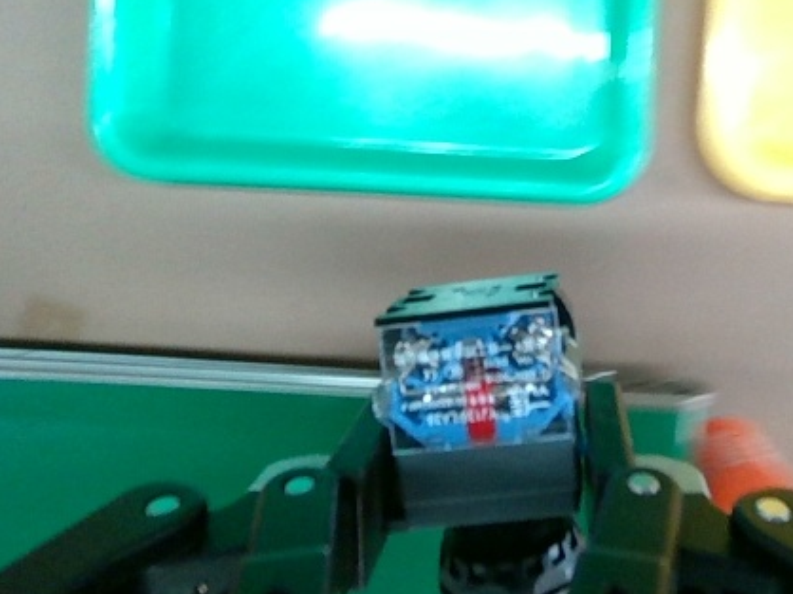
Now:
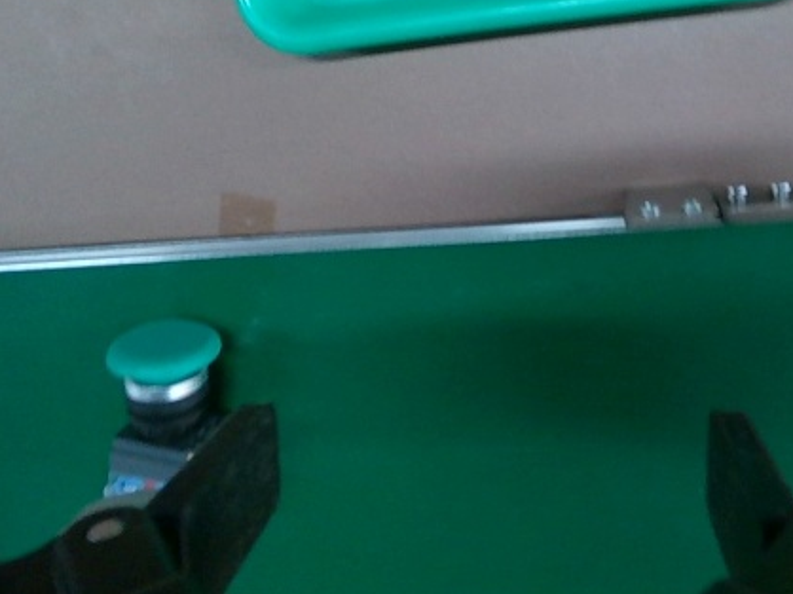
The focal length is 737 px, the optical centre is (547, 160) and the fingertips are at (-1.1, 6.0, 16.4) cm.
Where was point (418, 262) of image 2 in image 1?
[224, 405]
